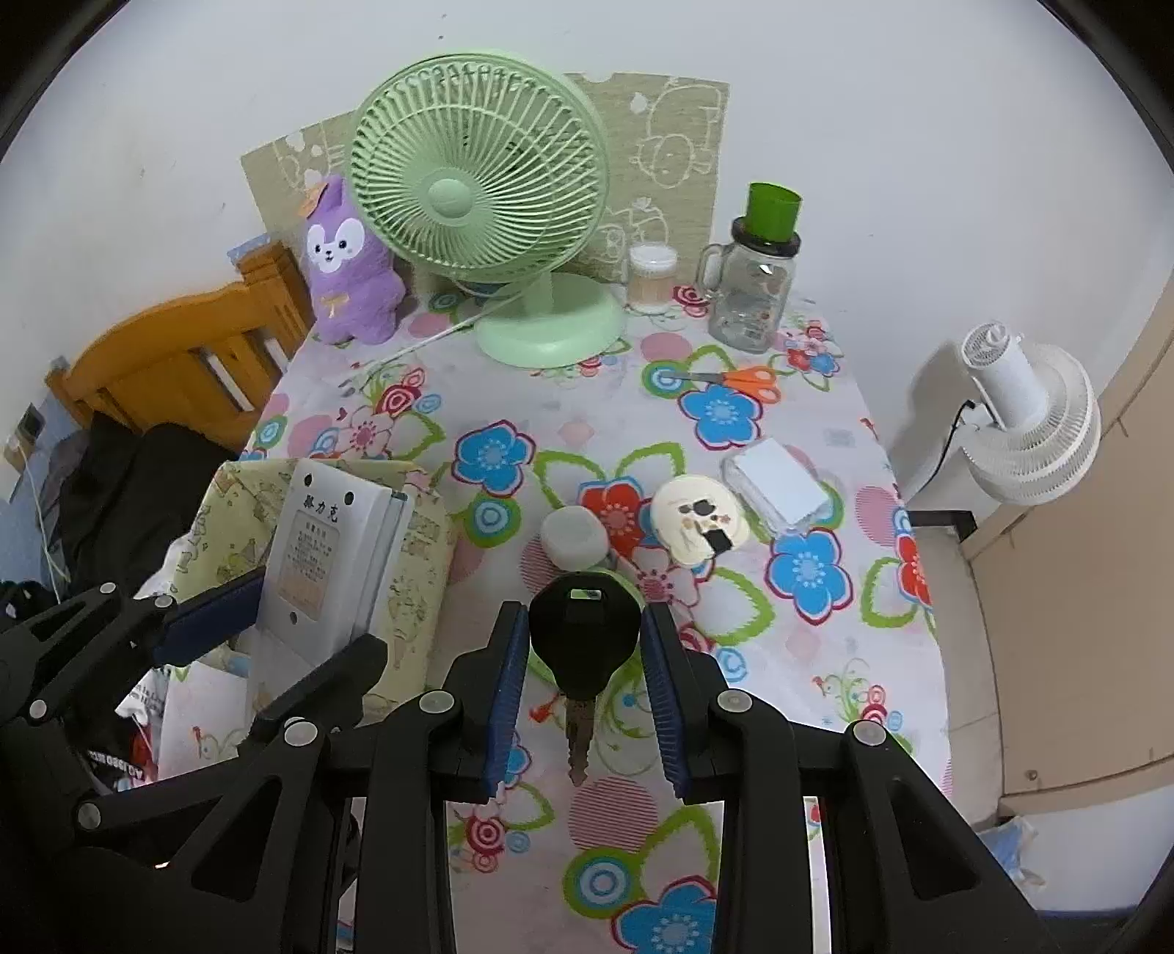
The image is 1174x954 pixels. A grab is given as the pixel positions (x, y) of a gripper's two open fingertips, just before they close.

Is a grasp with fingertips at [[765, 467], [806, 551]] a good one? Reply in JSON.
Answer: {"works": false, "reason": "finger_hits_object"}

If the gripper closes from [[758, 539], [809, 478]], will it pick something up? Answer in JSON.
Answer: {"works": true}

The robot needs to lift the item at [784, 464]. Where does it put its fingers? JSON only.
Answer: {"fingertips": [[748, 533], [833, 514]]}

